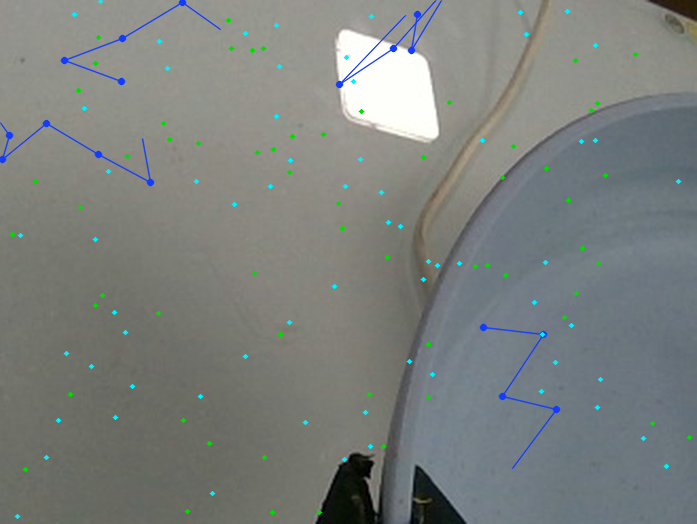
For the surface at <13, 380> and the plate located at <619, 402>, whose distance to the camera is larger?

The surface at <13, 380>.

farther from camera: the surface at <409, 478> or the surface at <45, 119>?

The surface at <45, 119>.

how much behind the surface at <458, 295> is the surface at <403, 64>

About 46.3 centimetres.

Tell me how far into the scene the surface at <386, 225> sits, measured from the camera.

About 48.3 centimetres.

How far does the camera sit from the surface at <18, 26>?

About 42.0 centimetres.

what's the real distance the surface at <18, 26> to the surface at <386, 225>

About 22.3 centimetres.

